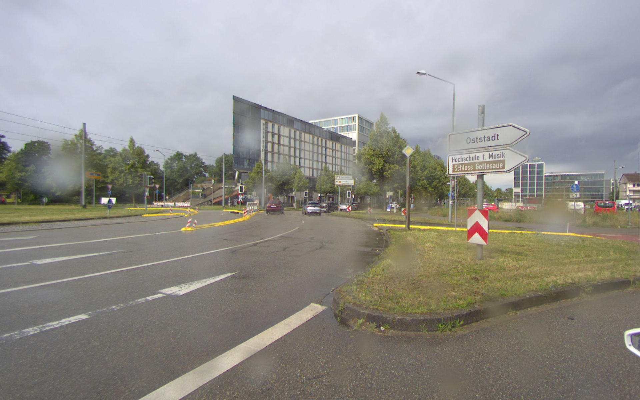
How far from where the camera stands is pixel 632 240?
38.3 ft

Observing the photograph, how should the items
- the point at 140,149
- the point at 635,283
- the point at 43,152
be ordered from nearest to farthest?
the point at 635,283, the point at 140,149, the point at 43,152

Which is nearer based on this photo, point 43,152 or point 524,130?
point 524,130

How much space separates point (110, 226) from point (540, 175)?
48.9ft

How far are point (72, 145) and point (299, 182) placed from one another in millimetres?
41914

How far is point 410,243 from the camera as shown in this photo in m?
9.56

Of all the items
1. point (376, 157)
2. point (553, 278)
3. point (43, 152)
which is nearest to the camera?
point (553, 278)

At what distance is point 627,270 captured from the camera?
634 centimetres

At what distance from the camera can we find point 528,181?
6644 mm

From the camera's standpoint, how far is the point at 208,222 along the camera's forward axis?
15.9 m

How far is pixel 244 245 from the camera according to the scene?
2778cm

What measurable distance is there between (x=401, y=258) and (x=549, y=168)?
3.40m

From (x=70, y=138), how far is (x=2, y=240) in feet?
202

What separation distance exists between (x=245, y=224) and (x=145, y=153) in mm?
45244

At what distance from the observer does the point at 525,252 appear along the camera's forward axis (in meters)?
8.36

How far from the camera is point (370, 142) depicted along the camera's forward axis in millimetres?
51140

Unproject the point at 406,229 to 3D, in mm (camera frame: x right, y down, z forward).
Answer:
(3572, 1090, 13961)

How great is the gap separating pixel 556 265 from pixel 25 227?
54.1 ft

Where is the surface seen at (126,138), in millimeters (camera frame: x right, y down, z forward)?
(-36323, -11444, 60987)

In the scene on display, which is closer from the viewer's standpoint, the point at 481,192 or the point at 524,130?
the point at 524,130

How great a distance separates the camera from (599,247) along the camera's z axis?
942cm

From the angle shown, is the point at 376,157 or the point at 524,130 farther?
the point at 376,157

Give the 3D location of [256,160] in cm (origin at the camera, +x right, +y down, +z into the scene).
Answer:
(-1593, -969, 7942)
